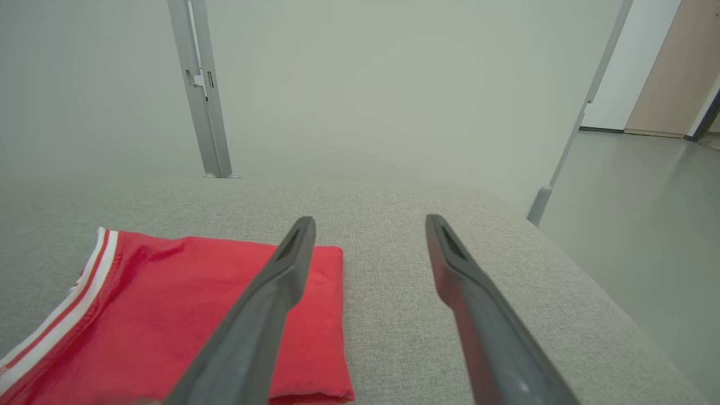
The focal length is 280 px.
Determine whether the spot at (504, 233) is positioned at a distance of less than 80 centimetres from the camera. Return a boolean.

true

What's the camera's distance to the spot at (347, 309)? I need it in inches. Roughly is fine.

The depth is 10 inches.

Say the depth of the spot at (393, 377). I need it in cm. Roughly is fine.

20 centimetres or so.

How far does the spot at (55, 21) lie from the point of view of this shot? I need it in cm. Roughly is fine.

The depth is 57 centimetres.

